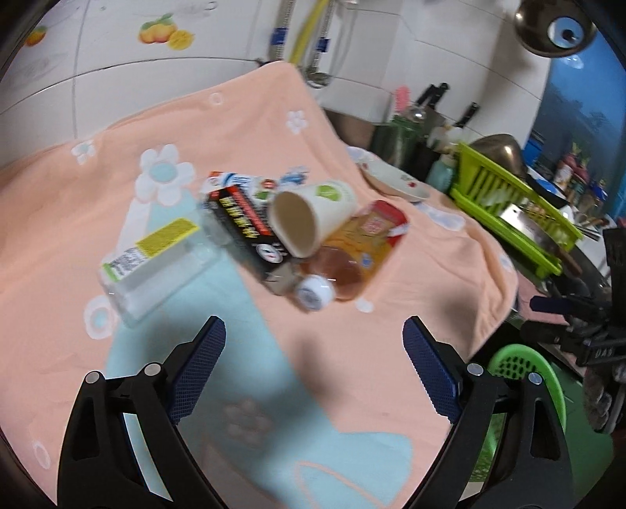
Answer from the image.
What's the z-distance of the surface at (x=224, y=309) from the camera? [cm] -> 21.3 cm.
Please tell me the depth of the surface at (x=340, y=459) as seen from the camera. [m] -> 0.132 m.
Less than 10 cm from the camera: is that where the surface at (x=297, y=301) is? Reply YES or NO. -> NO.
